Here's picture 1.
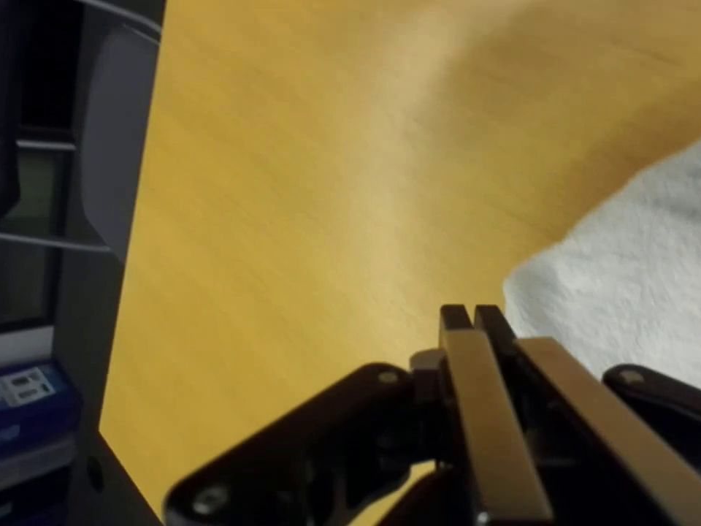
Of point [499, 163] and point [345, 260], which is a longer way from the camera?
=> Point [345, 260]
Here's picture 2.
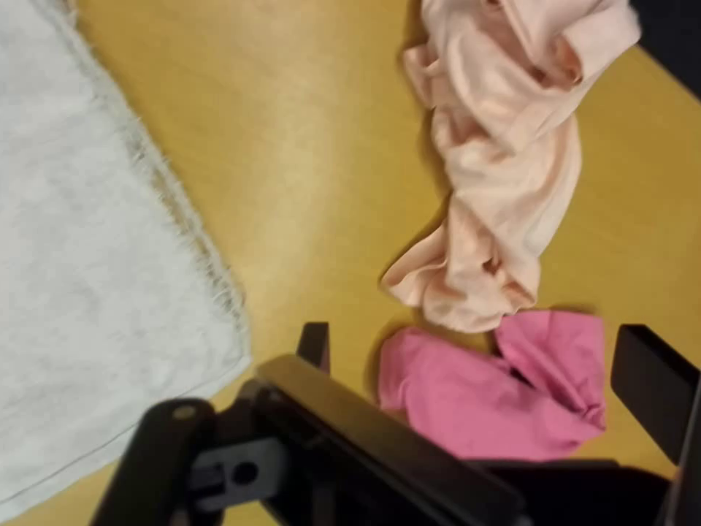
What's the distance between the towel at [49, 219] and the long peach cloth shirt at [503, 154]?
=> 12.5 in
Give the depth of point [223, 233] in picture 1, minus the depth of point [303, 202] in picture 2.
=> 8.0 in
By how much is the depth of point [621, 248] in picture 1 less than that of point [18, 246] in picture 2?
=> 3.6 in
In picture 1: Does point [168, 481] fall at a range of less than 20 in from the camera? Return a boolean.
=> False
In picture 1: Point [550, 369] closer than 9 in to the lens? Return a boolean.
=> True
